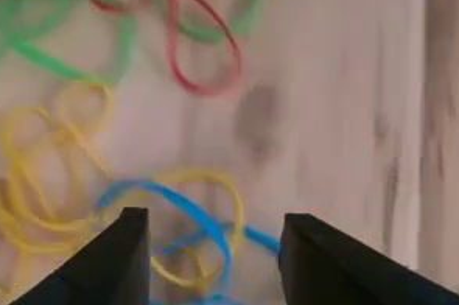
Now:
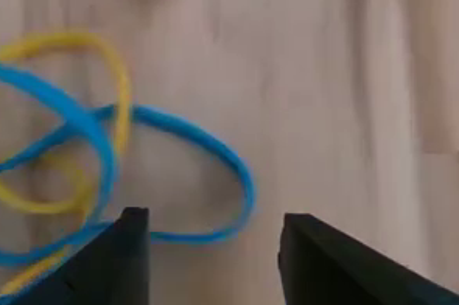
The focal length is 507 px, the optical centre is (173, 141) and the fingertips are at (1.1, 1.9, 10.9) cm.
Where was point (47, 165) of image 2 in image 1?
[187, 256]
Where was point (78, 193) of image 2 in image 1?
[204, 276]
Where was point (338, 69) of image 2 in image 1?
[375, 225]
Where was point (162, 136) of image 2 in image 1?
[263, 249]
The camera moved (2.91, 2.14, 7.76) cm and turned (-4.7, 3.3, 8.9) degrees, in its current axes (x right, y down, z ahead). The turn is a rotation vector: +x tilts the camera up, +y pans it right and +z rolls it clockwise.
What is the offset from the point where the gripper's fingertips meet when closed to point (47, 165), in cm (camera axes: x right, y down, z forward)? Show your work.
Same point in image 1: (187, 256)
Lens distortion: small
Corrected for the turn = (187, 256) rotated by (4.7, -3.3, -8.9) degrees = (172, 212)
Shift in x = 172 − 47 = 125 px
Pixels from centre = 172 − 173 = -1 px
Depth = (focal length × move right − pixels from centre × move ahead) ÷ shift = (507 × 2.91 − (-1) × 7.76) ÷ 125 = (1475.37 − (-7.76)) ÷ 125 = 1483.13 ÷ 125 = 11.9 cm
Right of the camera = (x − centre x) × depth ÷ focal length = (47 − 173) × 11.9 ÷ 507 = -3.0 cm
Down from the camera = (y − centre y) × depth ÷ focal length = (165 − 141) × 11.9 ÷ 507 = 0.6 cm
Offset = (right, down, depth) − fingertips = (-3.0, 0.6, 11.9) − (1.1, 1.9, 10.9) = (-4.1, -1.3, 1.0) cm
Between the fingers? maybe
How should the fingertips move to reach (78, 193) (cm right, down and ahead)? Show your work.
Same point in image 1: (204, 276)
Lens distortion: small
Corrected for the turn = (204, 276) rotated by (4.7, -3.3, -8.9) degrees = (191, 228)
Shift in x = 191 − 78 = 113 px
Pixels from centre = 191 − 173 = 18 px
Depth = (focal length × move right − pixels from centre × move ahead) ÷ shift = (507 × 2.91 − 18 × 7.76) ÷ 113 = (1475.37 − 139.68) ÷ 113 = 1335.69 ÷ 113 = 11.8 cm
Right of the camera = (x − centre x) × depth ÷ focal length = (78 − 173) × 11.8 ÷ 507 = -2.2 cm
Down from the camera = (y − centre y) × depth ÷ focal length = (193 − 141) × 11.8 ÷ 507 = 1.2 cm
Offset = (right, down, depth) − fingertips = (-2.2, 1.2, 11.8) − (1.1, 1.9, 10.9) = (-3.3, -0.7, 0.9) cm
Between the fingers? maybe
